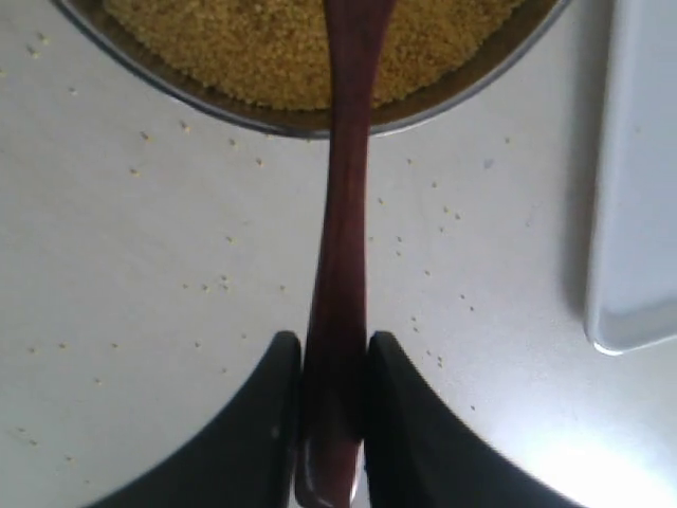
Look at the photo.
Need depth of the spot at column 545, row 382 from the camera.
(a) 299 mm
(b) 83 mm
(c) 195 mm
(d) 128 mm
(a)
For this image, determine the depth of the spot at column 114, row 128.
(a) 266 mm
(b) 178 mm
(b)
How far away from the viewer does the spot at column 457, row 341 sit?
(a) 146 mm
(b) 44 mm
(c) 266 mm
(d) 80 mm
(c)
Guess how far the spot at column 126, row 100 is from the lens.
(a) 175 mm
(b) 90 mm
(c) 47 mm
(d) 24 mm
(a)
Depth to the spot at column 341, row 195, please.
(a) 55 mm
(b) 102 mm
(b)
